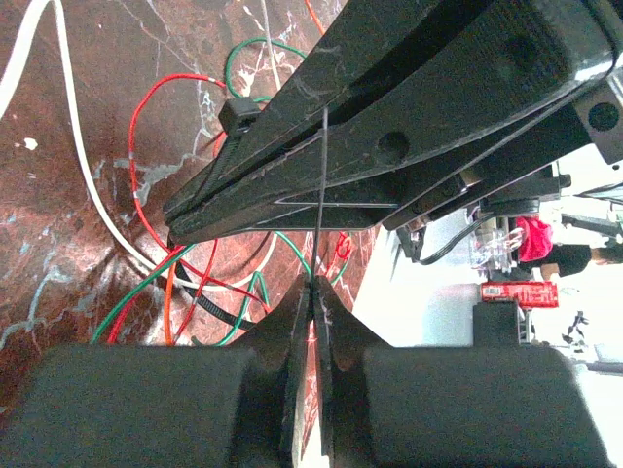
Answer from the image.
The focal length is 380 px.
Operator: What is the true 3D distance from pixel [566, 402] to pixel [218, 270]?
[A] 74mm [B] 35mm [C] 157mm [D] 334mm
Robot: [C]
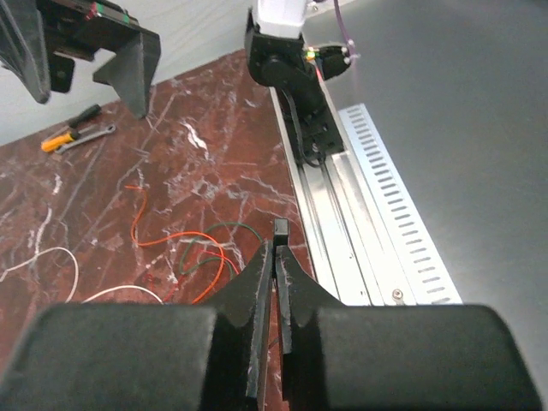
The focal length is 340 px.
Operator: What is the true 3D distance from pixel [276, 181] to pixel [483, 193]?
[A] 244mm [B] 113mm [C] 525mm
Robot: [A]
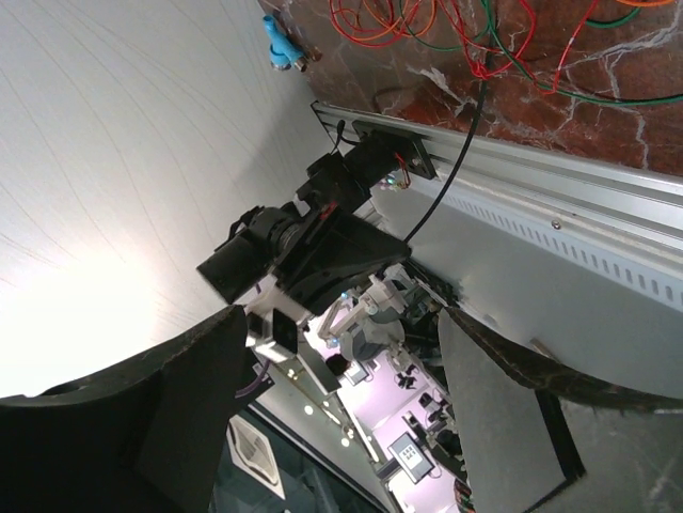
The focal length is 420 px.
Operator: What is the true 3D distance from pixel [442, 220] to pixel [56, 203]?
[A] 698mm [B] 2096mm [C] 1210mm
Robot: [A]
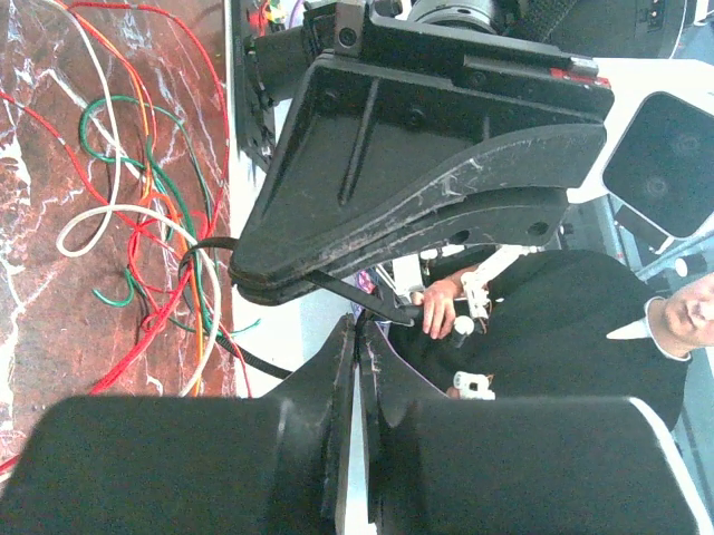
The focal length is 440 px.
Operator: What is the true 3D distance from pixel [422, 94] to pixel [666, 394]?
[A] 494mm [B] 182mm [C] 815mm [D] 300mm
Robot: [C]
